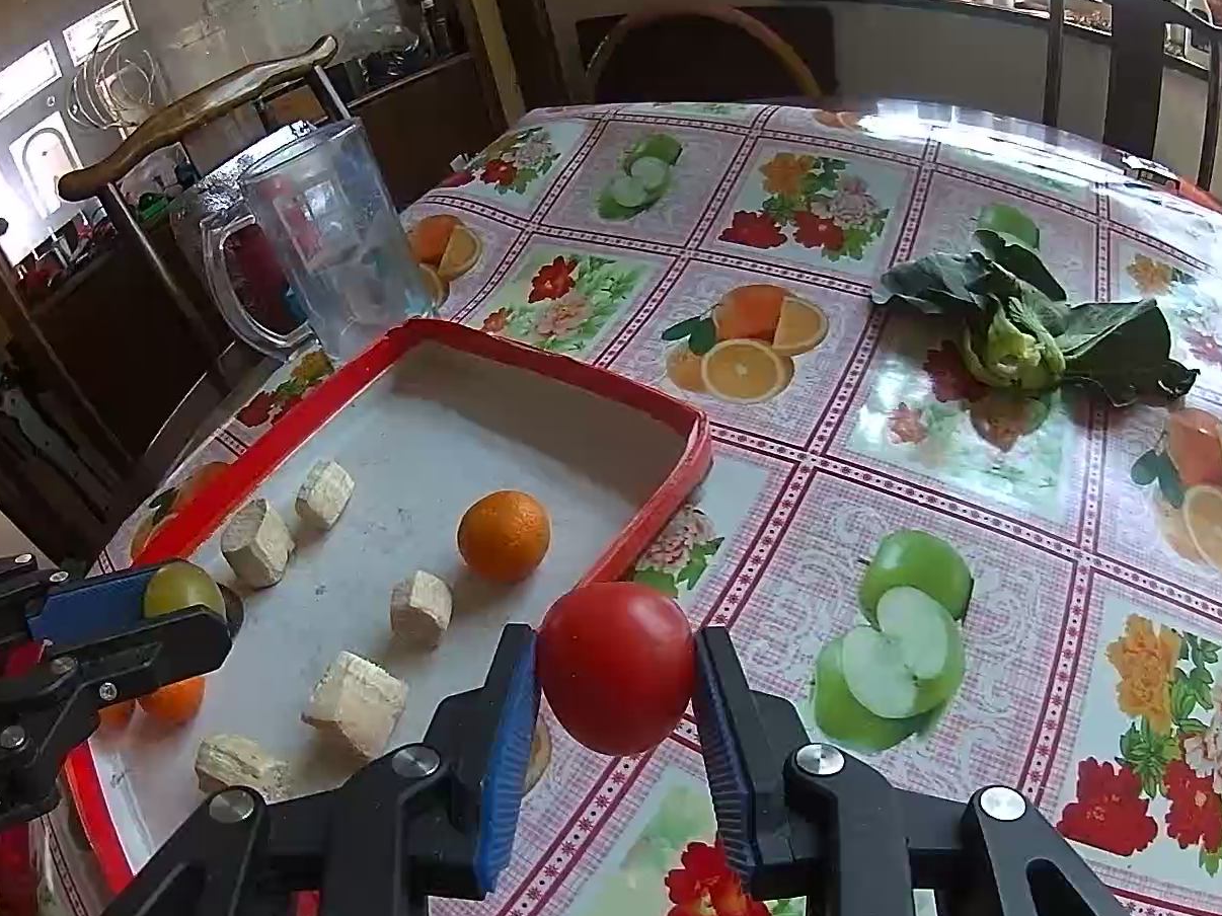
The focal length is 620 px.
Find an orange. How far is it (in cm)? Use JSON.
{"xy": [502, 537], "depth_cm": 22.2}
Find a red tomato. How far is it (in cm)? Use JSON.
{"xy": [614, 642], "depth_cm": 10.8}
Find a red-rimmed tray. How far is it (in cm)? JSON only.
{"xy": [445, 413], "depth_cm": 31.7}
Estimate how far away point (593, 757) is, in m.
0.188
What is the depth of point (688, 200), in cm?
37.9
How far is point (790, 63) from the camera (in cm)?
126.5
